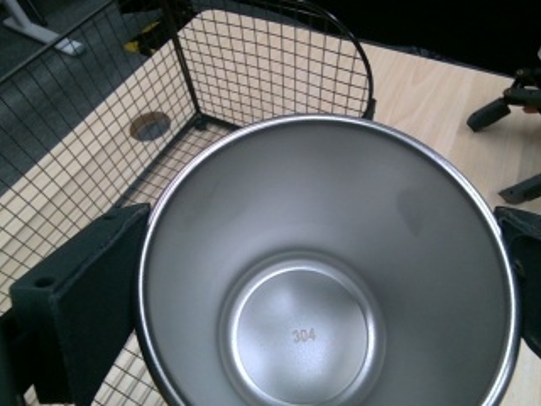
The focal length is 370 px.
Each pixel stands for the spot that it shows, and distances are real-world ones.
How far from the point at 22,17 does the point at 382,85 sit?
204.4cm

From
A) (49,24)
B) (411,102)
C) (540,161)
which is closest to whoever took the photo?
(540,161)

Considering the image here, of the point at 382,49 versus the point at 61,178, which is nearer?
the point at 61,178

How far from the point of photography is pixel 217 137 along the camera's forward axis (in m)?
0.420

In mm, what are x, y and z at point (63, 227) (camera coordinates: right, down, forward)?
(-205, 24, 374)

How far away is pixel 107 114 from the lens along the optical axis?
462 mm

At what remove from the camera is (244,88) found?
473mm

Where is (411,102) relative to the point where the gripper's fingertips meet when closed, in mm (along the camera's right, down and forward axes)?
(156, -130, 324)

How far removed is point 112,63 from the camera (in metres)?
1.680

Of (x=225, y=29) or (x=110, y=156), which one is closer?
(x=110, y=156)

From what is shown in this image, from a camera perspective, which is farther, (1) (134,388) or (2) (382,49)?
(2) (382,49)

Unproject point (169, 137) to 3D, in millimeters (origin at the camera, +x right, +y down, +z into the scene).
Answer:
(-115, -75, 430)

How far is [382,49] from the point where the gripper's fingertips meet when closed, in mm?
464

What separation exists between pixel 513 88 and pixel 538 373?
0.884ft

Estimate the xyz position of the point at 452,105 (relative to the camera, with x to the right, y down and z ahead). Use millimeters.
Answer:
(219, -117, 428)

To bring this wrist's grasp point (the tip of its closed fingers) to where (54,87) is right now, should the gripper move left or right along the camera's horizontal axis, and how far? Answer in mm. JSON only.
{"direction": "left", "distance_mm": 956}

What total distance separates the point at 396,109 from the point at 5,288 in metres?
0.442

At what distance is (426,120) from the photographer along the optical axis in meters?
0.418

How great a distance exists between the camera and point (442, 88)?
1.461 ft

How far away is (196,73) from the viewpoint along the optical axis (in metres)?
0.460

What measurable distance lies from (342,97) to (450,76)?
0.476ft

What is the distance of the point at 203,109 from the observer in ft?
1.496

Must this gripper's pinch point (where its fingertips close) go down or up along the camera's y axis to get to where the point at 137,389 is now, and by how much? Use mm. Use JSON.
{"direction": "down", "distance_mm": 135}

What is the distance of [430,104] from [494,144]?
88 millimetres

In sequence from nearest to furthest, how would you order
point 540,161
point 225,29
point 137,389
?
point 137,389, point 540,161, point 225,29

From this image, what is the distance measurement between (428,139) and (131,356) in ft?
1.190

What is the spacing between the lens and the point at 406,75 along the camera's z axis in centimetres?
46.4
